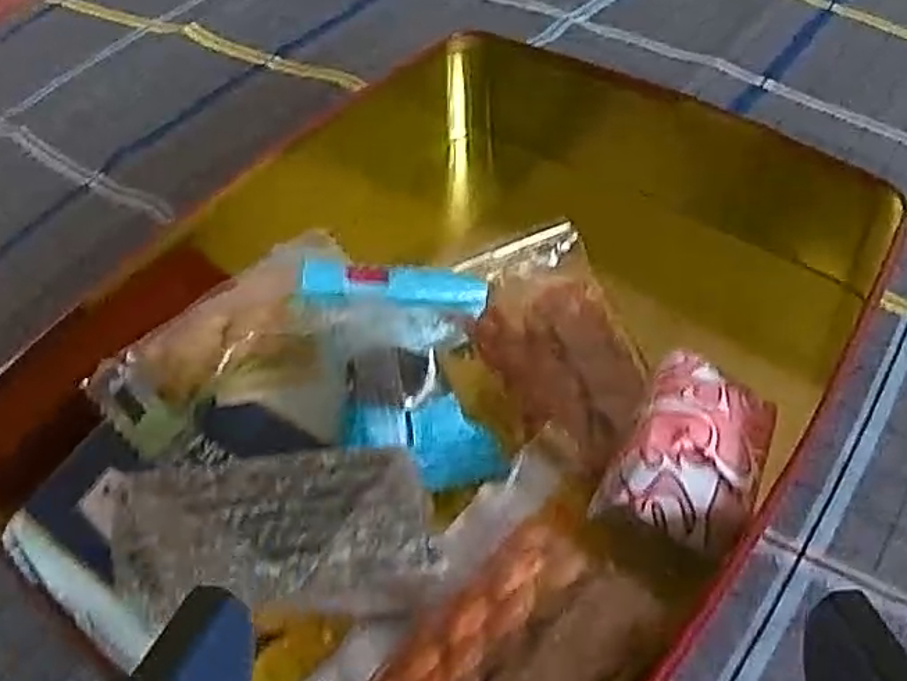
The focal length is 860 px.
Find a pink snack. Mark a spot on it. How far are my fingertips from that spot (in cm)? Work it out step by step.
Where the fingertips would meet: pixel (531, 596), depth ≈ 12.9 cm
Pink snack: pixel (691, 469), depth ≈ 17.4 cm
Ahead = object depth - fingertip depth = 17.4 - 12.9 = 4.5 cm
Right of the fingertips ≈ 3.4 cm
Down from the fingertips ≈ -1.4 cm
Distance = √(ahead² + right² + down²) = √(4.5² + 3.4² + (-1.4)²) = 5.8 cm
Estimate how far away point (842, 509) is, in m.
0.224
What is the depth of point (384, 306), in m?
0.192
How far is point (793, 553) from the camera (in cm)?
21.6
